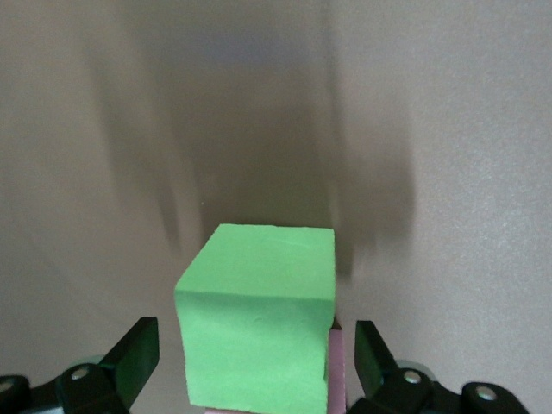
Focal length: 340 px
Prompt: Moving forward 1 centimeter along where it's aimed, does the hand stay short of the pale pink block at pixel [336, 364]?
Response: yes

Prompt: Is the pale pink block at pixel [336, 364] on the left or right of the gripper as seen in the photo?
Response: For the pale pink block at pixel [336, 364], it's right.

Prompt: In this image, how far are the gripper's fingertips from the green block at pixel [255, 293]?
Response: It measures 2.2 inches.

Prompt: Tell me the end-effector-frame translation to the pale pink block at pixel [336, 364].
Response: In the end effector's own frame, reaching the pale pink block at pixel [336, 364] takes a move of 1.7 inches to the right, 1.1 inches down and 1.0 inches forward.

